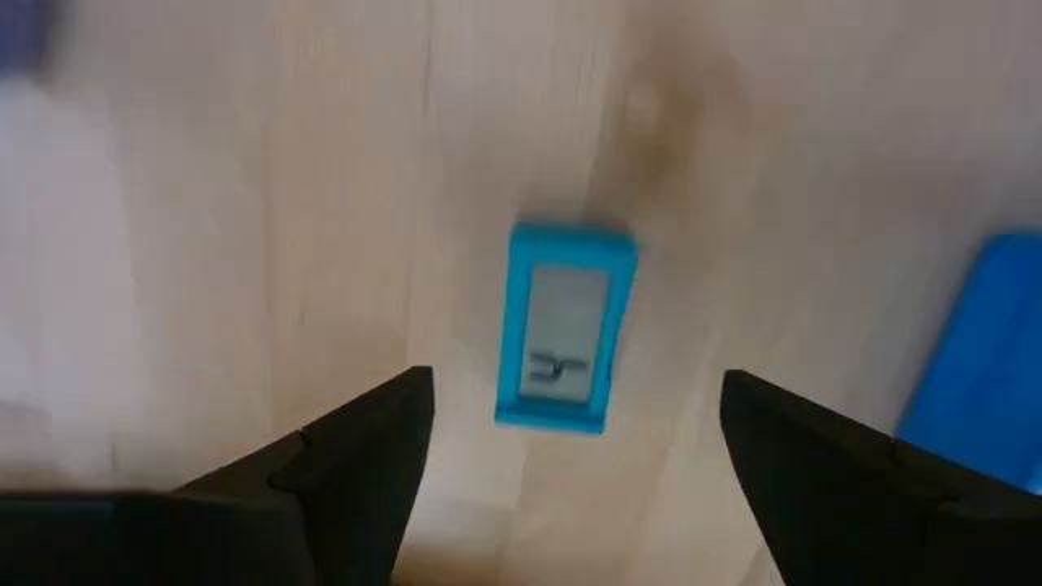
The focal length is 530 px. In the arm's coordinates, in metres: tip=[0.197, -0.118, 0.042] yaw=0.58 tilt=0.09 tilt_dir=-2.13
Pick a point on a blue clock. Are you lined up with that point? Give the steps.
Blue clock: pixel (573, 261)
Spot straight below the gripper: (575, 295)
Gap right in the picture ≈ -0.001 m
Gap up in the picture ≈ 0.013 m
Picture right, in the arm's axes = (cos(yaw), sin(yaw)) = (cos(0.58), sin(0.58)) = (0.836, 0.548)
Picture up, in the arm's axes = (-sin(yaw), cos(yaw)) = (-0.548, 0.836)
Move = gap right × picture right + gap up × picture up = -0.001 × (0.836, 0.548) + 0.013 × (-0.548, 0.836) = (-0.008, 0.010) m
Target = tip + move = (0.197, -0.118) + (-0.008, 0.010) = (0.189, -0.108) m
Length of the move = √((-0.008)² + 0.010²) = 0.013 m
Lined up (within 0.02 m)? 0.013 < 0.02, so yes
